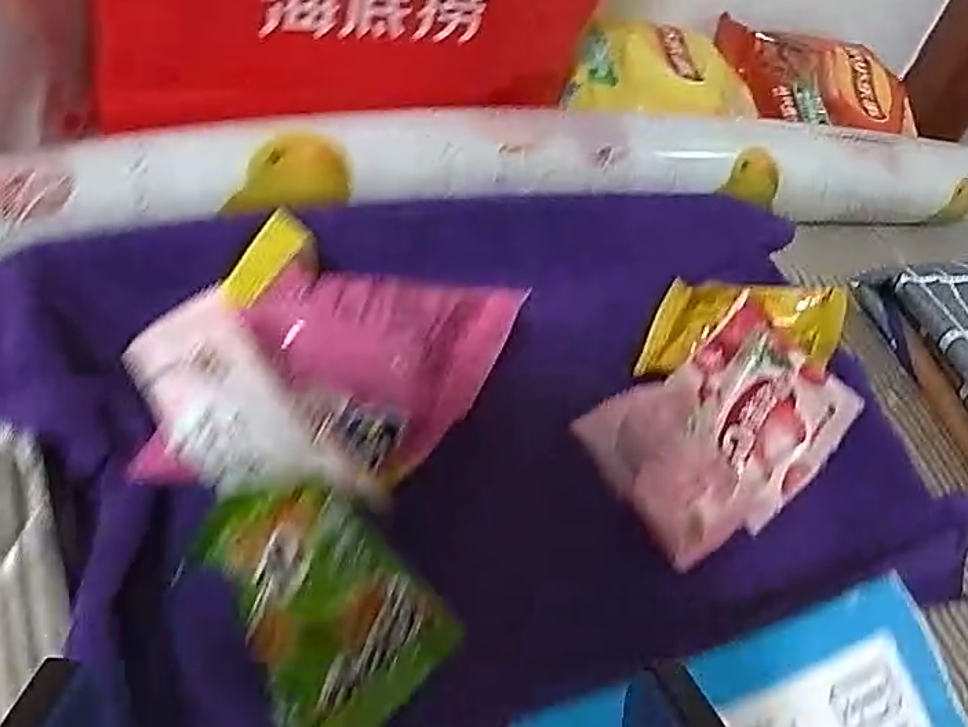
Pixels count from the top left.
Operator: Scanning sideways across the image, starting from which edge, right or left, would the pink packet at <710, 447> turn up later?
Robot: left
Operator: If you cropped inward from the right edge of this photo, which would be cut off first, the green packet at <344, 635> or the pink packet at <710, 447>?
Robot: the pink packet
